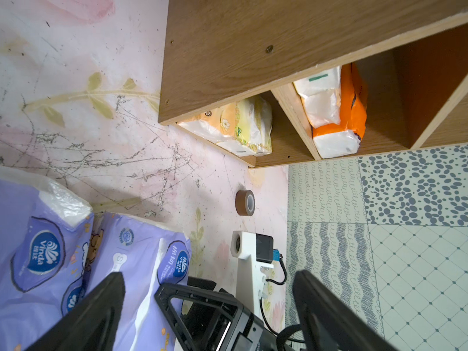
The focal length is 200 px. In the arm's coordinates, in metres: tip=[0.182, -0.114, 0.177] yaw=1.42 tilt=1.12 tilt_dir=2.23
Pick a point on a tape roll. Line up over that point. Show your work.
Tape roll: at (244, 195)
Spot straight below the gripper: (89, 258)
Error right in the picture: about 0.330 m
Error up in the picture: about 0.083 m
Picture right, in the arm's axes = (cos(yaw), sin(yaw)) = (cos(1.42), sin(1.42)) = (0.150, 0.989)
Picture up, in the arm's axes = (-sin(yaw), cos(yaw)) = (-0.989, 0.150)
Move = error right * picture right + error up * picture up = 0.330 * (0.150, 0.989) + 0.083 * (-0.989, 0.150) = (-0.033, 0.339) m
New position = tip + move = (0.182, -0.114) + (-0.033, 0.339) = (0.149, 0.225) m
Distance to move = sqrt((-0.033)^2 + 0.339^2) = 0.341 m
Lined up to begin with (within 0.02 m)? 0.341 >= 0.02, so no
